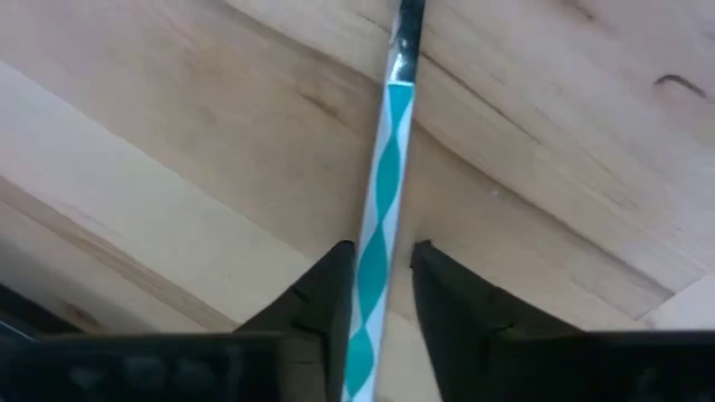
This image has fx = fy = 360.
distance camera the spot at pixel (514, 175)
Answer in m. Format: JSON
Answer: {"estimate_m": 0.094}
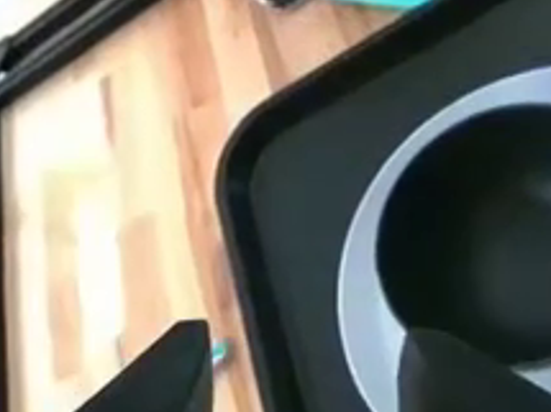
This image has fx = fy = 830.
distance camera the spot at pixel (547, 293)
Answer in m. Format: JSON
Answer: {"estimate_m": 0.483}
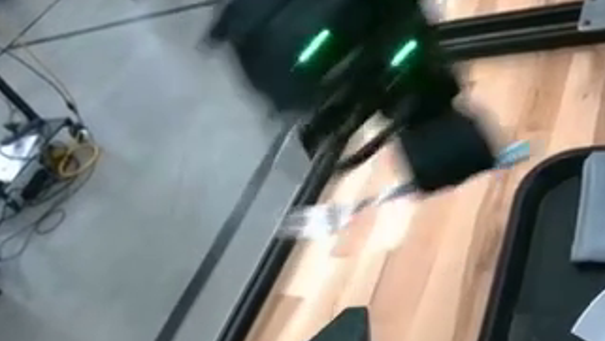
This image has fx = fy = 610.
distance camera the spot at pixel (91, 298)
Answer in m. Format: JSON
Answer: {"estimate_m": 2.384}
